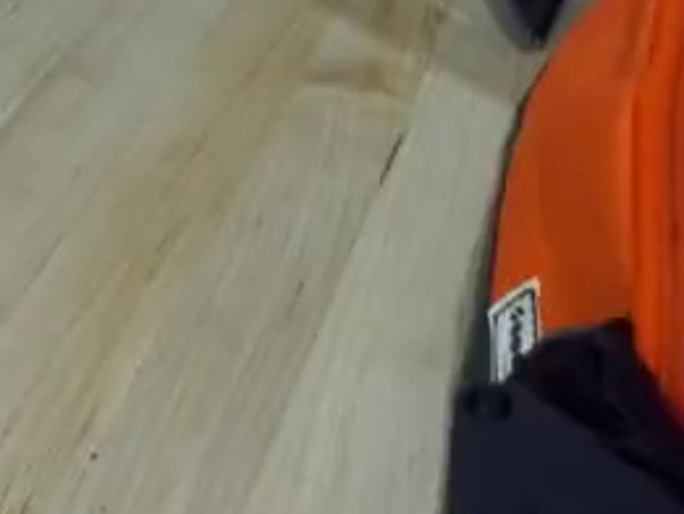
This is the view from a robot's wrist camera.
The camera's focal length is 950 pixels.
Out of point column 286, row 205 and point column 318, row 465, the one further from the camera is point column 286, row 205.
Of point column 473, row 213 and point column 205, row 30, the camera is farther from point column 205, row 30.
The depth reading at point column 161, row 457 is 0.268 metres.
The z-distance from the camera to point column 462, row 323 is 0.300 metres.
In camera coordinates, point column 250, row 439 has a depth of 0.272 metres.
